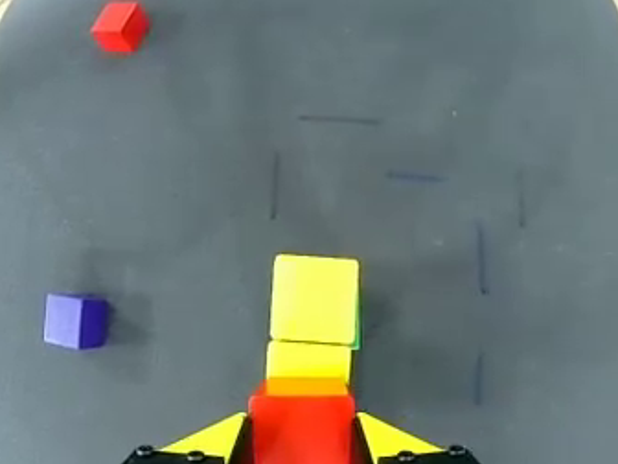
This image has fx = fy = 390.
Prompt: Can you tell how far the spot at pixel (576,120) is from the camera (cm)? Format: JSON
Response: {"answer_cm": 24.5}

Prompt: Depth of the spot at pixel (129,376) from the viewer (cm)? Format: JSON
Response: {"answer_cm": 21.4}

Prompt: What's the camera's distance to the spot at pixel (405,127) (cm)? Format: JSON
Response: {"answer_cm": 24.3}

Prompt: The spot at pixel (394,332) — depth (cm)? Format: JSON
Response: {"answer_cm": 21.8}

